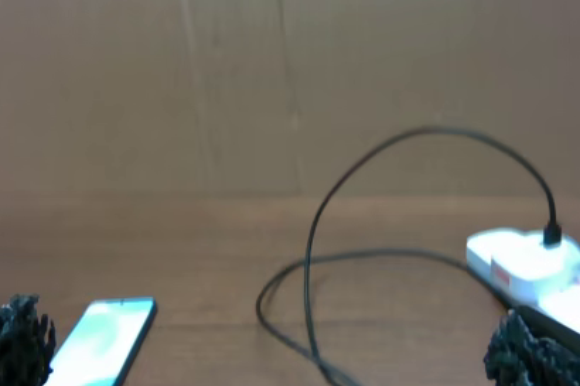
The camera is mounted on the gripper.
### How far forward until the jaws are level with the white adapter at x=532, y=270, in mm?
231 mm

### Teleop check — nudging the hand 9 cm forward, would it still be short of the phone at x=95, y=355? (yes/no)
yes

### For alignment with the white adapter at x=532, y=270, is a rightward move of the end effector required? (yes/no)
yes

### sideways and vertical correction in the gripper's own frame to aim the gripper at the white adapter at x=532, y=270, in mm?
right by 203 mm; down by 165 mm

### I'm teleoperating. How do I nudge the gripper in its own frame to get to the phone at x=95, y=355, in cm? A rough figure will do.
left by 17 cm; down by 26 cm; forward by 23 cm

